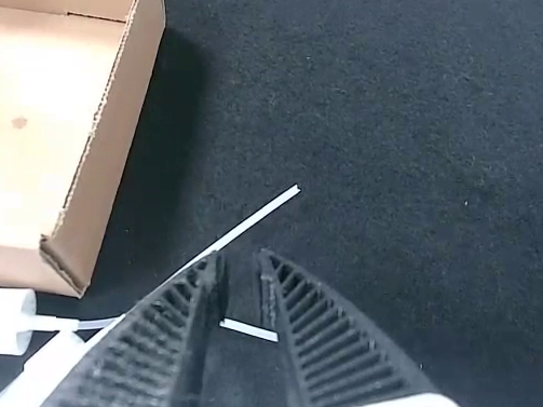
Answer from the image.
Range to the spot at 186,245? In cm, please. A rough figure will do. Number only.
20
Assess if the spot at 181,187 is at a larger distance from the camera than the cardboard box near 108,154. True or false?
True.
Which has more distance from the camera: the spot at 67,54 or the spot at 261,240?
spot at 67,54
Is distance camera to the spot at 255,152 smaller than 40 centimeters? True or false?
True.
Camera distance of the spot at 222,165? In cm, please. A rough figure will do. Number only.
22
